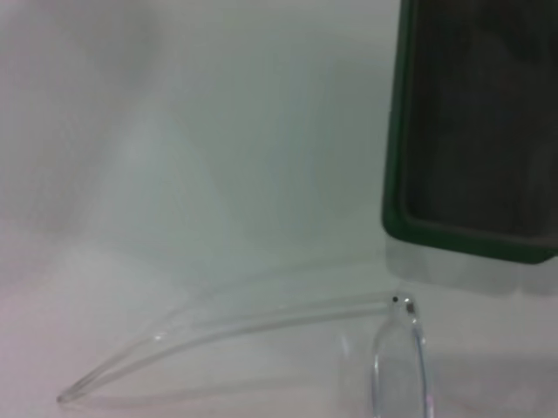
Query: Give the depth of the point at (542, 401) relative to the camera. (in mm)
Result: 270 millimetres
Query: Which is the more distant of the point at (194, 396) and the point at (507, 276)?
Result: The point at (507, 276)
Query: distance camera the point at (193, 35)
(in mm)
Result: 310 millimetres
